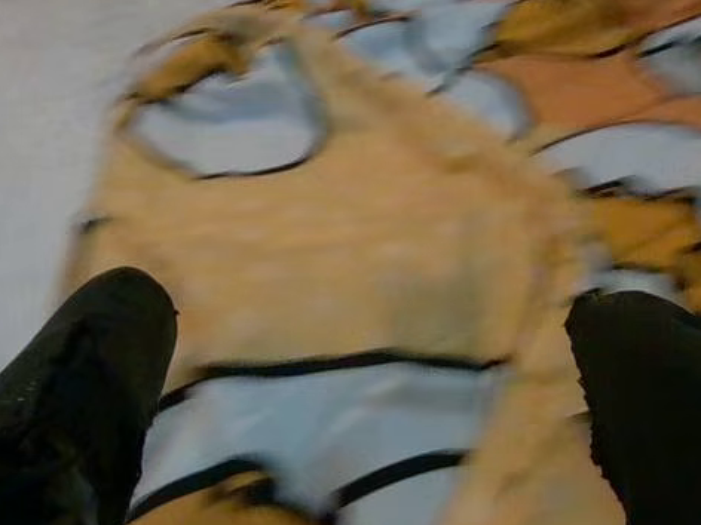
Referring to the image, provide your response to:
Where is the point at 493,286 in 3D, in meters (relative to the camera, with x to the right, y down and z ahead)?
(0.054, 0.009, 0.233)

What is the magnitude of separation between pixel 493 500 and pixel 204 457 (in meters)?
0.09

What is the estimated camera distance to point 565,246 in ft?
0.84

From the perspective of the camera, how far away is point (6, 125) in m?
0.47

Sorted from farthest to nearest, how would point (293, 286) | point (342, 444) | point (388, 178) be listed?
point (388, 178), point (293, 286), point (342, 444)

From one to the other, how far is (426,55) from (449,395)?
31.3 centimetres

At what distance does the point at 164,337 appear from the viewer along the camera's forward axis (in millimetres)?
96

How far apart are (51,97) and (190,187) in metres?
0.25

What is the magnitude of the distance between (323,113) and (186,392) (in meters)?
0.21

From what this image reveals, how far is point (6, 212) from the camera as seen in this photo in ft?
1.23

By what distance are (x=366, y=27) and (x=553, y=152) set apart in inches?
8.40

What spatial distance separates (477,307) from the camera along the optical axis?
224 millimetres

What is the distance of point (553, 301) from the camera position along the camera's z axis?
0.23 metres

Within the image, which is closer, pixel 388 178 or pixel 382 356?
pixel 382 356

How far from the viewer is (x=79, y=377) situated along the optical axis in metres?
0.07

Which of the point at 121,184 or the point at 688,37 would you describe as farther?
the point at 688,37

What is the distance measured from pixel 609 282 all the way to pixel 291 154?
0.19 metres

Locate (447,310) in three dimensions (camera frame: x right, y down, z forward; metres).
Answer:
(0.035, 0.017, 0.220)

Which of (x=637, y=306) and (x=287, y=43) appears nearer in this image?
(x=637, y=306)

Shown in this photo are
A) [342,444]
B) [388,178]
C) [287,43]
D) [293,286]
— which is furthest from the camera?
[287,43]

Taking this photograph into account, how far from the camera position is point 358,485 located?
178mm

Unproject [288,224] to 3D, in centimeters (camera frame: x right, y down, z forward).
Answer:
(-3.0, -1.8, 29.0)

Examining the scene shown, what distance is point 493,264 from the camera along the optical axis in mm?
243
